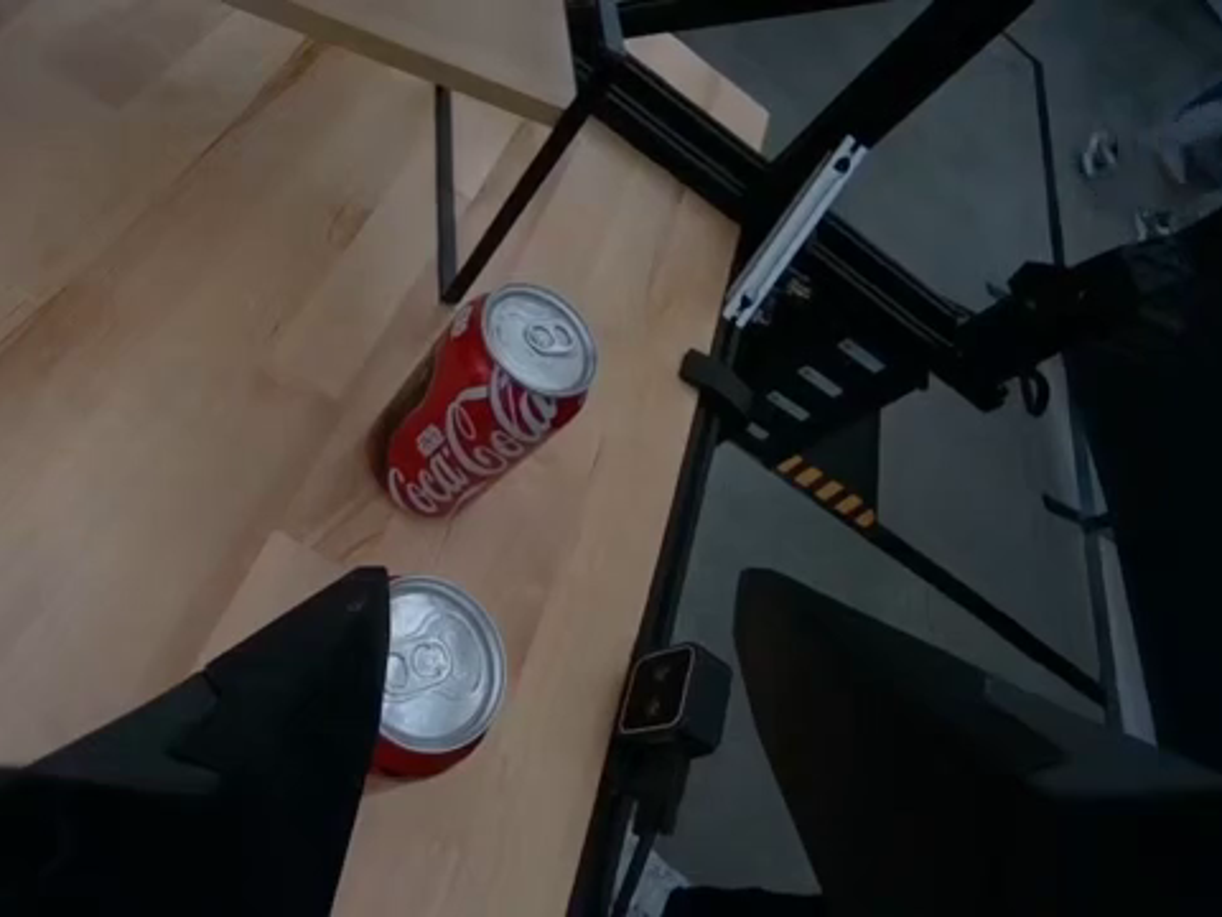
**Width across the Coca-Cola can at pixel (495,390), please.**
Approx. 5.8cm

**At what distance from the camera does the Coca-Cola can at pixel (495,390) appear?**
Approx. 32.4cm

